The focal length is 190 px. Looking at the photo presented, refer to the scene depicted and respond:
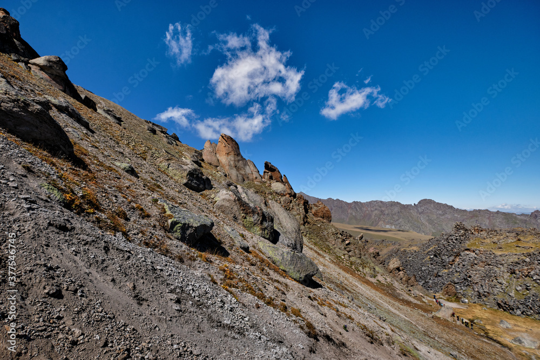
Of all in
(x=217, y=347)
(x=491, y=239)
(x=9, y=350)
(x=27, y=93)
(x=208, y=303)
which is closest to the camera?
(x=9, y=350)

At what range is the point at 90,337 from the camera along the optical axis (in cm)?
635

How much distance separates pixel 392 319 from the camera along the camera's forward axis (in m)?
26.0

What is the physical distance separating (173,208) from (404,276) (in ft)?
211

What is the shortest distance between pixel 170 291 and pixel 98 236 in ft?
15.6

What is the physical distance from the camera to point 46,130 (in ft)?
48.9

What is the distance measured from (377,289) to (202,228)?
39.9 metres

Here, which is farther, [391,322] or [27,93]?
[391,322]

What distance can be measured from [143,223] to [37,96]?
51.8 ft

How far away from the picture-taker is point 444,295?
49.3 m

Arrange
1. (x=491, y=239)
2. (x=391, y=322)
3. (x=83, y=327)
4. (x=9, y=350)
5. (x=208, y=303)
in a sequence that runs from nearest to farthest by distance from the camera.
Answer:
(x=9, y=350), (x=83, y=327), (x=208, y=303), (x=391, y=322), (x=491, y=239)

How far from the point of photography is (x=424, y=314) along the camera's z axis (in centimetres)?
3522

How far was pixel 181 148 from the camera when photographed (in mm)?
57156

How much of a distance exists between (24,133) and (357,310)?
3457 cm

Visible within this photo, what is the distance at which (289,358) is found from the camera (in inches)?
412

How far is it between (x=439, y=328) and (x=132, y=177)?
154 feet

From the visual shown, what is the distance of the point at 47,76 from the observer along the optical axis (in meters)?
33.2

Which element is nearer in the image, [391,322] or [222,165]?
[391,322]

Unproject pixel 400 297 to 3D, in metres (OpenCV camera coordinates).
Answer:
(28.30, 25.33, 41.97)

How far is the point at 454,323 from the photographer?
33.2 meters

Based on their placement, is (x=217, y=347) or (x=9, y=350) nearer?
(x=9, y=350)

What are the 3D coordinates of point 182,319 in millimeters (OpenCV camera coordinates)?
(-4254, 6781, 9414)

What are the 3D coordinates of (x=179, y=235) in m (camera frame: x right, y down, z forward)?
(-7.09, 4.36, 15.23)
